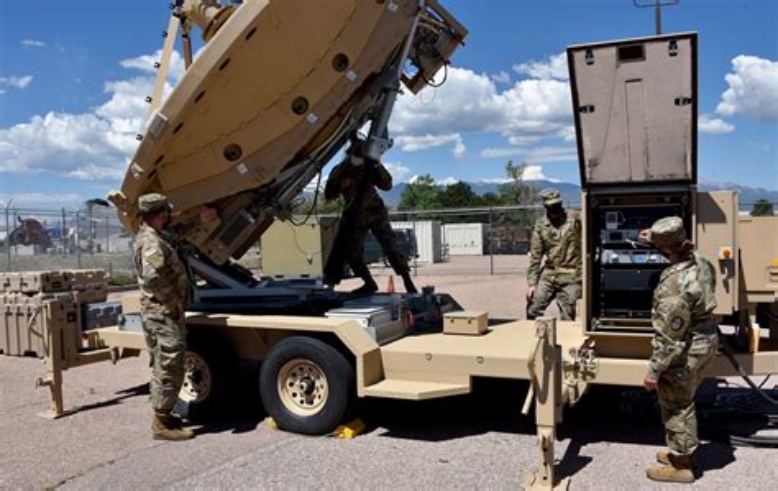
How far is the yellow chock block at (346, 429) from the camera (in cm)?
608.6
